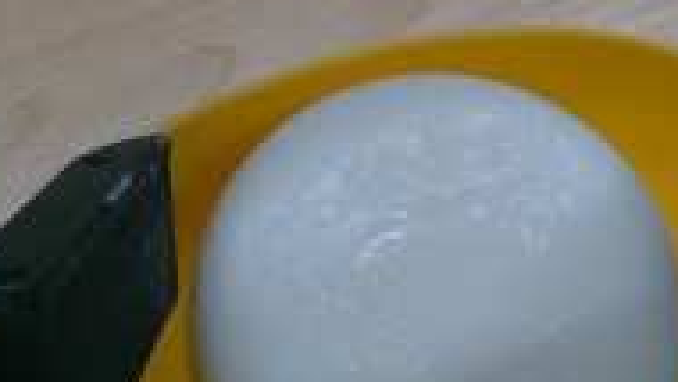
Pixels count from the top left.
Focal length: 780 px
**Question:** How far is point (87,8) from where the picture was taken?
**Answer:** 175 mm

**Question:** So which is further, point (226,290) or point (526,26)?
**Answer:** point (526,26)

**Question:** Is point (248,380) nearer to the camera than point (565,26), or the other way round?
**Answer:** point (248,380)

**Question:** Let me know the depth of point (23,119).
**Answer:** 166 mm

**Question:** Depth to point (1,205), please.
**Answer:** 159 mm

